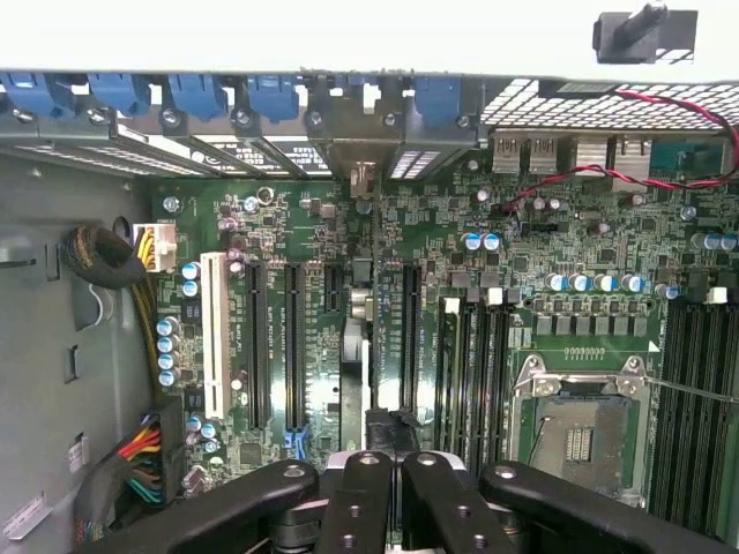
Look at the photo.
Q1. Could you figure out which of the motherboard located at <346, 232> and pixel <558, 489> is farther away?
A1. motherboard located at <346, 232>

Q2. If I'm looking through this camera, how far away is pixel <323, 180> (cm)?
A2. 23.4

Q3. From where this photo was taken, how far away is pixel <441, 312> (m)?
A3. 0.241

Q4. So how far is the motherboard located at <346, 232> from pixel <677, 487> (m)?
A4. 0.233

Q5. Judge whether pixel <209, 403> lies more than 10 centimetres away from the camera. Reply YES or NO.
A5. YES

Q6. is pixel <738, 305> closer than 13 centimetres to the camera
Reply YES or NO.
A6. NO

